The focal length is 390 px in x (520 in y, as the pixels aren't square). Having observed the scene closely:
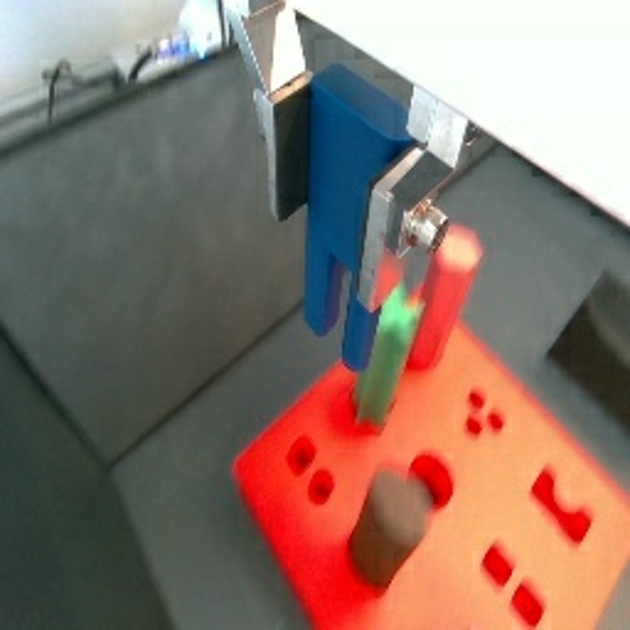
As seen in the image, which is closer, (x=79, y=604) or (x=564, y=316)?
(x=79, y=604)

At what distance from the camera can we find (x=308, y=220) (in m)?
0.17

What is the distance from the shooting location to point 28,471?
9.82 inches

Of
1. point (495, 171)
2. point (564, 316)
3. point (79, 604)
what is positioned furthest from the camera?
point (495, 171)

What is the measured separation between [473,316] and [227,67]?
0.34 meters

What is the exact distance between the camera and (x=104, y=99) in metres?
0.33

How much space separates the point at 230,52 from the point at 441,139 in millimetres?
348

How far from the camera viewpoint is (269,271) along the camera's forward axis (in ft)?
1.38

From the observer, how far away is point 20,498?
229 mm

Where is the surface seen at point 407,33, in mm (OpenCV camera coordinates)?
(20, -43, 77)

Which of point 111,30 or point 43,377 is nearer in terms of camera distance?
point 43,377

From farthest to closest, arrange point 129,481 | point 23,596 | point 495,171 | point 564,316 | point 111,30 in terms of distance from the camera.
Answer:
point 111,30 → point 495,171 → point 564,316 → point 129,481 → point 23,596

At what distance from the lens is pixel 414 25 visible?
0.07 m

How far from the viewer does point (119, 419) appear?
355mm

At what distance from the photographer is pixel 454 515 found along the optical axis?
29.4 centimetres

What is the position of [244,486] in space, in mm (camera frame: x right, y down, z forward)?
(-49, 100, 303)

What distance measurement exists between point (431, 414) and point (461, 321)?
0.471 feet

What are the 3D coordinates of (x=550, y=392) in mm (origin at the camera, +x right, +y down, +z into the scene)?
(255, 59, 402)

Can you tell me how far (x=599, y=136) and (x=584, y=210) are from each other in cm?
59.9

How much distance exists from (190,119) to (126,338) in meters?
0.17

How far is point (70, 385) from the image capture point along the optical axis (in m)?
0.33

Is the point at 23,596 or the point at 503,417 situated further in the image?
the point at 503,417
